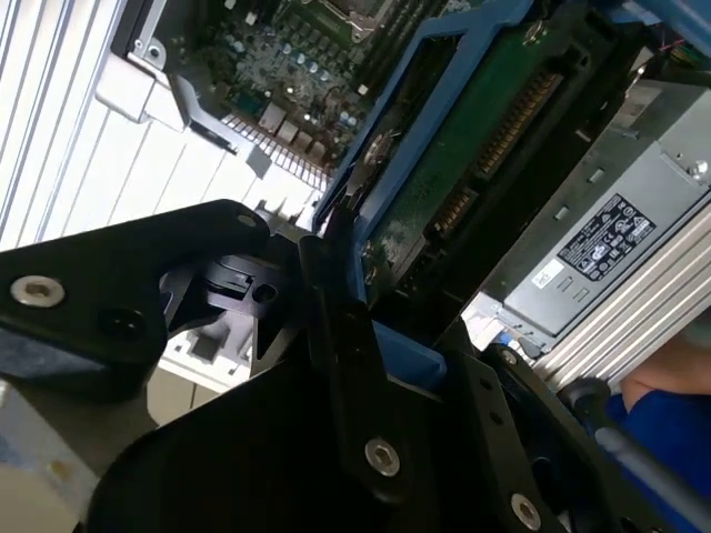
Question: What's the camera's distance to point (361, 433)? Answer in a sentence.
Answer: I'd estimate 68mm.

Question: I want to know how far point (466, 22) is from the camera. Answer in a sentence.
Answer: The depth is 141mm.

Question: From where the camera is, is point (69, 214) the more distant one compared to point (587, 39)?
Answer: Yes.

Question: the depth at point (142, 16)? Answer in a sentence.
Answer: It's roughly 270mm from the lens.

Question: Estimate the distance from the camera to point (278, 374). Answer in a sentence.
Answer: It's 84mm away.

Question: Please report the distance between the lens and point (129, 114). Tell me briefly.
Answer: 296mm, roughly.

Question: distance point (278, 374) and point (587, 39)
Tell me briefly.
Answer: Around 99mm.

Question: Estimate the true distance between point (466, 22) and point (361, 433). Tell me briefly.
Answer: Estimated: 132mm.

